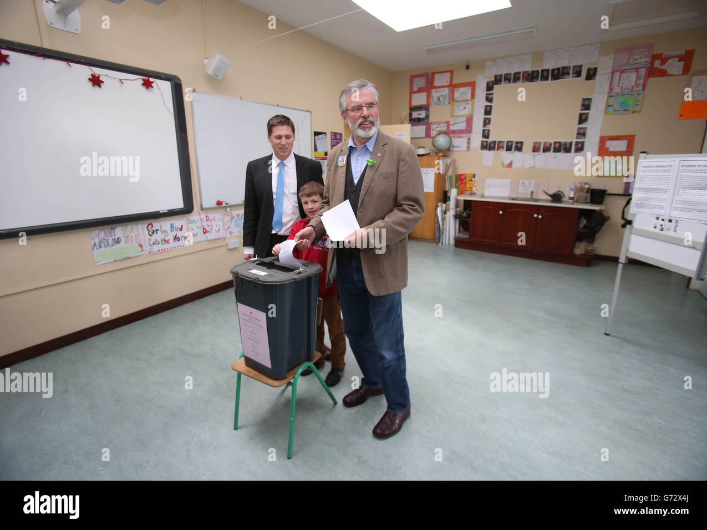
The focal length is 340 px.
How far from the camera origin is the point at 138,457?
5.34ft

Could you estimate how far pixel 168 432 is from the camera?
5.83 ft

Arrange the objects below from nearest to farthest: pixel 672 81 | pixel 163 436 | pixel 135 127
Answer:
pixel 163 436 → pixel 135 127 → pixel 672 81

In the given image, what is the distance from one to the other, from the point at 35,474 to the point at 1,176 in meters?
1.84

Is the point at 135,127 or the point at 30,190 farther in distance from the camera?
the point at 135,127

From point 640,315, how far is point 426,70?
496cm

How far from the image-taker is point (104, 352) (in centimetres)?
253

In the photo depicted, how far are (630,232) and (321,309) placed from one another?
2.56m

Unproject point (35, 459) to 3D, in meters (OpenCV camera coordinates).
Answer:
(-1.50, 0.92, 1.62)

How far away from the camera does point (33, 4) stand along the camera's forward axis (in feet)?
7.26

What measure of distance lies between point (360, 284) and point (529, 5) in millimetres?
3755

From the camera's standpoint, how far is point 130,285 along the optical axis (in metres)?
2.94

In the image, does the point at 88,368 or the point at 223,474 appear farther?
the point at 88,368

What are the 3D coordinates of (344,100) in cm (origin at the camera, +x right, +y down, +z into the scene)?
(-4, -73, 150)

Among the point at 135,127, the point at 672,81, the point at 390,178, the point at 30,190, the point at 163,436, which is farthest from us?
the point at 672,81

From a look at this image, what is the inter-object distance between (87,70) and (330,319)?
2.51 metres

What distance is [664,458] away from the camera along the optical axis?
1606mm

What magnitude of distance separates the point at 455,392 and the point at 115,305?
110 inches

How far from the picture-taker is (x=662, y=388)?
213 cm

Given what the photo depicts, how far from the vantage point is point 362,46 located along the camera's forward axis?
15.8 feet

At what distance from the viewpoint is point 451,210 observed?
572cm

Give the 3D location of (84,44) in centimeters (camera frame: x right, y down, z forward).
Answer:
(-193, -158, 245)
